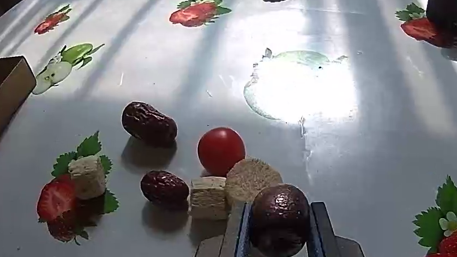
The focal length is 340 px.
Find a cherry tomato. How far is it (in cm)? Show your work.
Pixel: (221, 150)
Edge pixels: (202, 166), (238, 133)
Span in pixels = sqrt((238 - 202)^2 + (166 - 133)^2) = 49 px
Real span ≈ 3.0 cm
Distance = focal length * real span / span in pixels = 340 * 3.0 / 49 = 20.8 cm
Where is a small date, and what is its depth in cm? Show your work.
Pixel: (163, 186)
Edge pixels: (163, 210), (166, 170)
Span in pixels = sqrt((166 - 163)^2 + (210 - 170)^2) = 40 px
Real span ≈ 2.4 cm
Distance = focal length * real span / span in pixels = 340 * 2.4 / 40 = 20.4 cm
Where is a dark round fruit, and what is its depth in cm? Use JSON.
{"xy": [280, 220], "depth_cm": 10.4}
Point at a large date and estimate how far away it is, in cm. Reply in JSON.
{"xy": [149, 123], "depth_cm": 22.1}
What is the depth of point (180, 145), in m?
0.23
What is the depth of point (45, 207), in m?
0.20
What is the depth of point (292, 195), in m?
0.11
